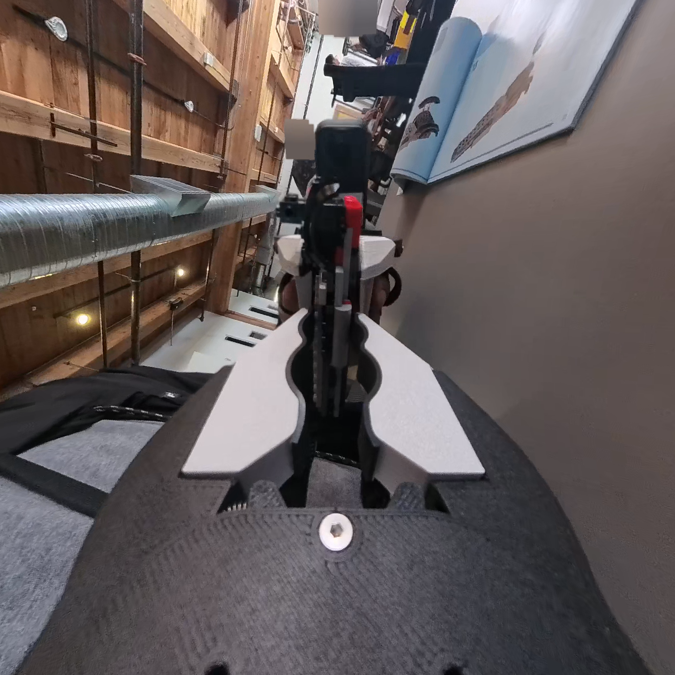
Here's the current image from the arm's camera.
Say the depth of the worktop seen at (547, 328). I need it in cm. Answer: 10.6 centimetres.
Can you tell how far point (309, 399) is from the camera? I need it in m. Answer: 0.204 metres.
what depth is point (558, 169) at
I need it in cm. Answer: 12.3 centimetres.
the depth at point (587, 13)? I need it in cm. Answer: 13.1 centimetres.
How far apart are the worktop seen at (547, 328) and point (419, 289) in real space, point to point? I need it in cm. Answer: 14.1 centimetres.
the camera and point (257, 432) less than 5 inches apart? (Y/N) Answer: Y.
